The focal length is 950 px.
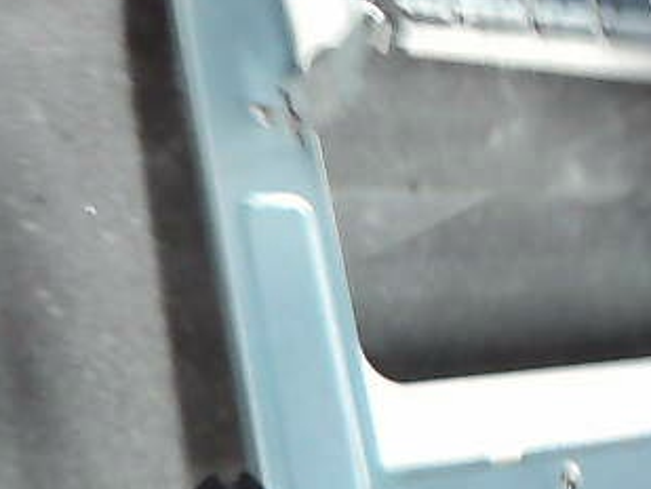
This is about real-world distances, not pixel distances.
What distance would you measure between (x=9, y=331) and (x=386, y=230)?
12.1cm

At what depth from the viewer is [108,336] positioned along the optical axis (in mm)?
235

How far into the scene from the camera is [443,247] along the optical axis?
0.304 m

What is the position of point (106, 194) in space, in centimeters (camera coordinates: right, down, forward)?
(-5.8, -1.3, 24.8)

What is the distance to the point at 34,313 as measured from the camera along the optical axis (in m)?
0.227

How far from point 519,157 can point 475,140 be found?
19 millimetres

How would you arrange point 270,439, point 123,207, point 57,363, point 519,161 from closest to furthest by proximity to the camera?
point 270,439
point 57,363
point 123,207
point 519,161

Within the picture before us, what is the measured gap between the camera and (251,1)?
24.1 cm

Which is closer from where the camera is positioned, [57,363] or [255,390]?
[255,390]

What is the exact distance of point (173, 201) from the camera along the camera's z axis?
259 mm

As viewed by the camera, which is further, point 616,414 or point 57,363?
point 616,414

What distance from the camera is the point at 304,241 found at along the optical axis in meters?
0.224

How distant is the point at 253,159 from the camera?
0.223 m

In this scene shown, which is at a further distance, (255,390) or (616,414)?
(616,414)

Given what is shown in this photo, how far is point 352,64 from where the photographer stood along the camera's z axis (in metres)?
0.220

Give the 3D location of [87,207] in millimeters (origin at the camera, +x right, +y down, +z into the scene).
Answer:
(-62, -10, 244)

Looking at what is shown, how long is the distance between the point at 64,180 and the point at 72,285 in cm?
2.9

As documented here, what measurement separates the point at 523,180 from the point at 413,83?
0.166ft

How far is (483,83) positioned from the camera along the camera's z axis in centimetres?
33.8

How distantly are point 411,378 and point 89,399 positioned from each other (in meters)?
0.098

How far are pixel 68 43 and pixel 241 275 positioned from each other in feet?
0.303

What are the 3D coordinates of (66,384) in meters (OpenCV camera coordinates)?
(-0.062, 0.034, 0.225)

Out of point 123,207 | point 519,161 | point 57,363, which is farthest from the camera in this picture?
point 519,161
